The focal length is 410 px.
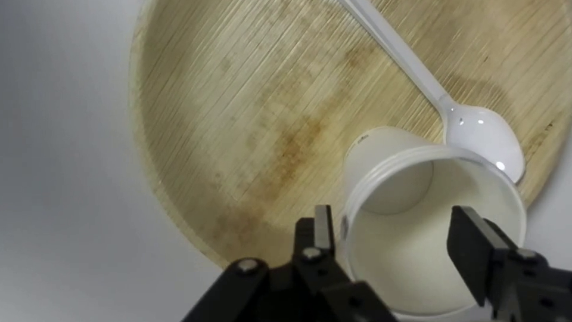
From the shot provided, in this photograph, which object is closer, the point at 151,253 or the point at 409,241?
the point at 409,241

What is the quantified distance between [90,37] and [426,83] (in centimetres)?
21.6

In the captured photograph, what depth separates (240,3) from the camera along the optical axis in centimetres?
23.6

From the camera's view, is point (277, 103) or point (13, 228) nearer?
point (277, 103)

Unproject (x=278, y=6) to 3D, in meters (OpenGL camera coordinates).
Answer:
(-0.004, 0.088, -0.238)

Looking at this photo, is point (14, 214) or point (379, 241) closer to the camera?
point (379, 241)

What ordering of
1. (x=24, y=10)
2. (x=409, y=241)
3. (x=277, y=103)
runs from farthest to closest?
(x=24, y=10)
(x=277, y=103)
(x=409, y=241)

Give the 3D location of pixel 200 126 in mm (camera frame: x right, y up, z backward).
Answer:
(-52, 21, -254)

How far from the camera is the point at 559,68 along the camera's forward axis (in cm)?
22.2

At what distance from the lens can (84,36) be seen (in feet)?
0.914

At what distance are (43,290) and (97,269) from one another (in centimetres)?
4.8

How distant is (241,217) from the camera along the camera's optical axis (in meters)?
0.271

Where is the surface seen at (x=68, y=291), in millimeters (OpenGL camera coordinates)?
(-169, -102, -325)

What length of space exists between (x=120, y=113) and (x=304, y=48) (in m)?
0.136

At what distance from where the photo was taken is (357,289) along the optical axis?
0.320 feet

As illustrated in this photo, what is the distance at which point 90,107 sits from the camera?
28.9cm

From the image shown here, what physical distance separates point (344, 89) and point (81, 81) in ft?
0.579

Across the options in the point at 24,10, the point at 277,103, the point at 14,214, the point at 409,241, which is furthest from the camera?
the point at 14,214

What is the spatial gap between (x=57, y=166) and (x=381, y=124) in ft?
0.750

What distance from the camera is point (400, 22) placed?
24.0cm

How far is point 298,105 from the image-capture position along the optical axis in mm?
256

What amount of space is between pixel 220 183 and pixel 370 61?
121 millimetres

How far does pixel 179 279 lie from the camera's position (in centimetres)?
31.7
